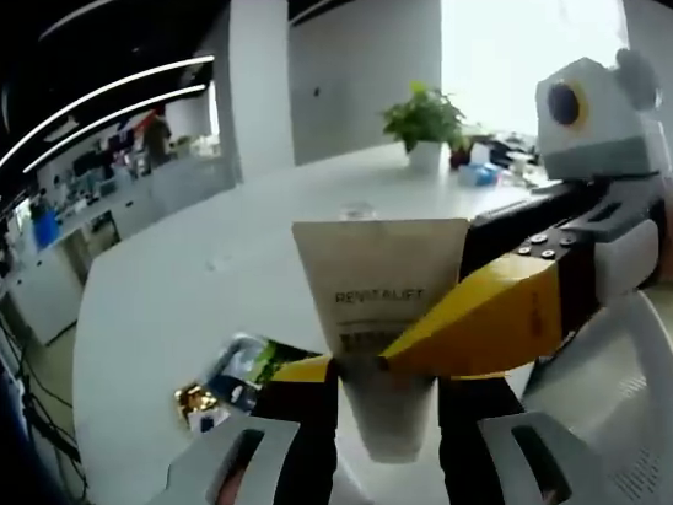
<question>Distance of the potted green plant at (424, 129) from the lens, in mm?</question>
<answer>Roughly 868 mm.</answer>
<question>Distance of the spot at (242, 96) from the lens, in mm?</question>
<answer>Roughly 2191 mm.</answer>
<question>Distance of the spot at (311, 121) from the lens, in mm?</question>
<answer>Roughly 3111 mm.</answer>
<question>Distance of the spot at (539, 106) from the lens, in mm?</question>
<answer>Roughly 97 mm.</answer>
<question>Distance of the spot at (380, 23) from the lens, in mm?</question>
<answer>Roughly 1944 mm.</answer>
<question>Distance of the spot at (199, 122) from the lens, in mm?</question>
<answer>Roughly 4336 mm.</answer>
